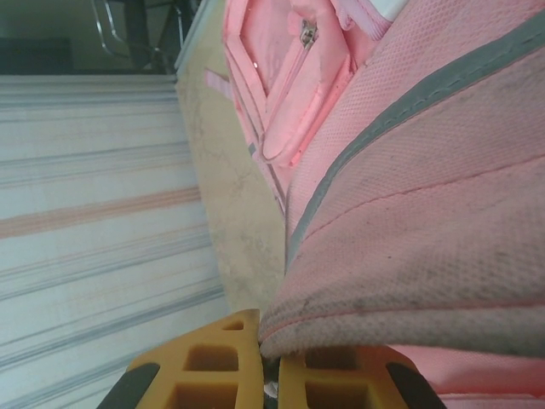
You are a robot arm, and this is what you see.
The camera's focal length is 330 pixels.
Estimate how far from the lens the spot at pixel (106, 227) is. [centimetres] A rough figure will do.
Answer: 62 cm.
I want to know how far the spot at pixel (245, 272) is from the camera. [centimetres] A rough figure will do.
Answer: 57 cm.
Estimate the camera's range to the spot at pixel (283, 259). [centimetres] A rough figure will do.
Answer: 44 cm.
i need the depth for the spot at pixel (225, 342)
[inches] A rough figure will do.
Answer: 3 in.
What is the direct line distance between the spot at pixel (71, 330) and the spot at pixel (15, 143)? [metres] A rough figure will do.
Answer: 0.34 m.
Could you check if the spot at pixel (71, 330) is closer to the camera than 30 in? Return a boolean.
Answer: True
